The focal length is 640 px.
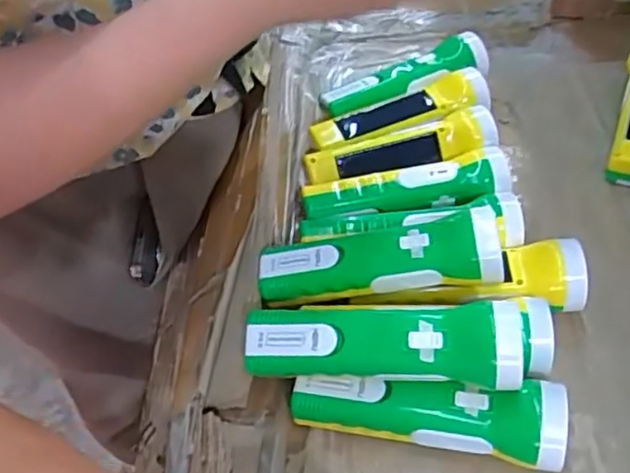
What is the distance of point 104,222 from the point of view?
0.49 m

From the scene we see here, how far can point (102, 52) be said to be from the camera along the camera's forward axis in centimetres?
33.8

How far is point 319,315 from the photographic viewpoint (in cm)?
40.2

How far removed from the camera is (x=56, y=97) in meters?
0.32

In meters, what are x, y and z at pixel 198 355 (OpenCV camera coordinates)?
(-0.080, 0.081, 0.437)

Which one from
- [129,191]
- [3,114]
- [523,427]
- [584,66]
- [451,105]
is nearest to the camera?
[3,114]

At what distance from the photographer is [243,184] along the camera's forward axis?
21.13 inches

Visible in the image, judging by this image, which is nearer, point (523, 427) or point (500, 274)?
point (523, 427)

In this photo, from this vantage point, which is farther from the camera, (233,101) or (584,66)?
(584,66)

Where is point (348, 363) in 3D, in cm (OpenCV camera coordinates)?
(2.0, 7.7, 38.9)

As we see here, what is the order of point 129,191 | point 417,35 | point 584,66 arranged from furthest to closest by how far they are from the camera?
point 417,35
point 584,66
point 129,191

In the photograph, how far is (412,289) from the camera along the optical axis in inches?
17.39

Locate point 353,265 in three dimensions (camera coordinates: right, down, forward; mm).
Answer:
(27, 20, 443)

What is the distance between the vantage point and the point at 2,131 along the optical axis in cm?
31.4

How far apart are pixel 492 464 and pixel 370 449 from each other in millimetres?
77

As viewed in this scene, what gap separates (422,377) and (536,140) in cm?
31.2

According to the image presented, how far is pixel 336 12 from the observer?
39.8 cm

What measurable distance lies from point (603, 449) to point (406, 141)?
0.28 m

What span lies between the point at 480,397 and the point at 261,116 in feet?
1.01

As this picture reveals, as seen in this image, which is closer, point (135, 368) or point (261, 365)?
point (261, 365)

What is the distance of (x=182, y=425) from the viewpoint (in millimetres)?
420

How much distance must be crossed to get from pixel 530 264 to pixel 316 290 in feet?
0.51

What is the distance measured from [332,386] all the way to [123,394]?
1.314 feet
